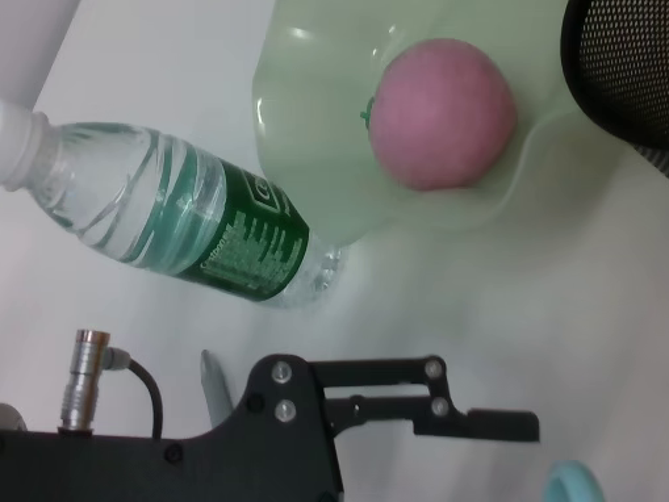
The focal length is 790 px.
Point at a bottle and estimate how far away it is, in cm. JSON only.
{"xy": [143, 196], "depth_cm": 33.0}
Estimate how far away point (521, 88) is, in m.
0.363
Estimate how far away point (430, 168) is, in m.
0.332
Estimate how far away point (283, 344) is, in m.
0.414
